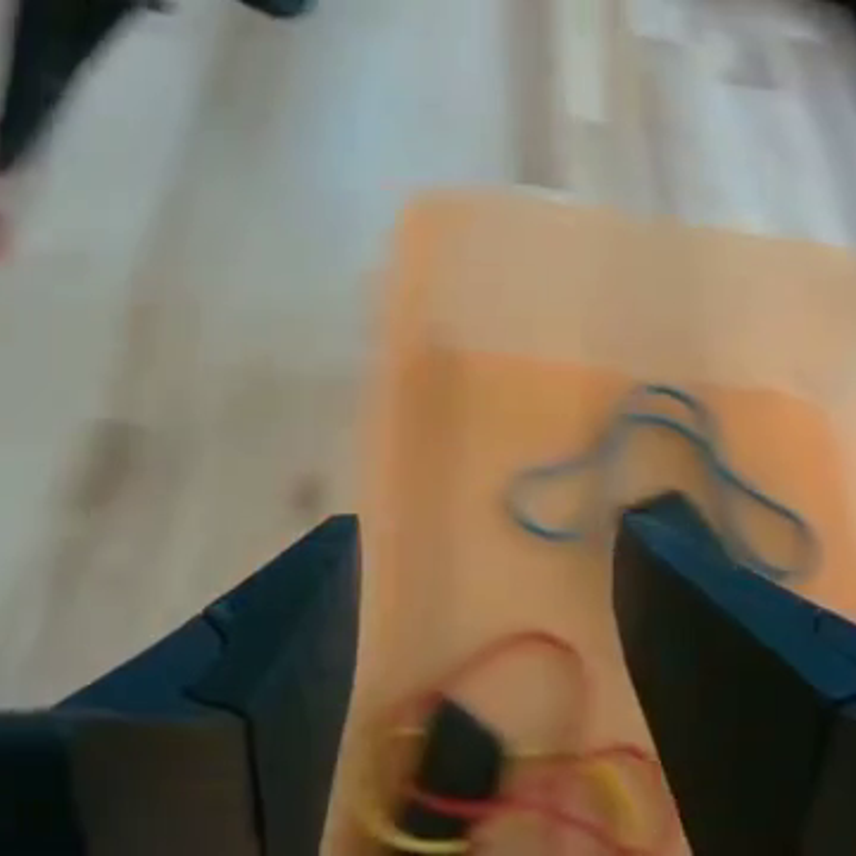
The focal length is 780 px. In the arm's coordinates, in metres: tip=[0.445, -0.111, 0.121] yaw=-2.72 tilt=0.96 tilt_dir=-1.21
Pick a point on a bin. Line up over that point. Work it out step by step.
Bin: pixel (481, 310)
Where the gripper would land: (433, 734)
Error right in the image ≈ 0.017 m
Error up in the image ≈ 0.141 m
Image right, in the arm's axes = (cos(yaw), sin(yaw)) = (cos(-2.72), sin(-2.72)) = (-0.912, -0.409)
Image up, in the arm's axes = (-sin(yaw), cos(yaw)) = (0.409, -0.912)
Move = error right × image right + error up × image up = 0.017 × (-0.912, -0.409) + 0.141 × (0.409, -0.912) = (0.042, -0.136) m
Target = tip + move = (0.445, -0.111) + (0.042, -0.136) = (0.487, -0.247) m
Length of the move = √(0.042² + (-0.136)²) = 0.142 m
Lined up before the move (within 0.02 m)? 0.142 ≥ 0.02, so no
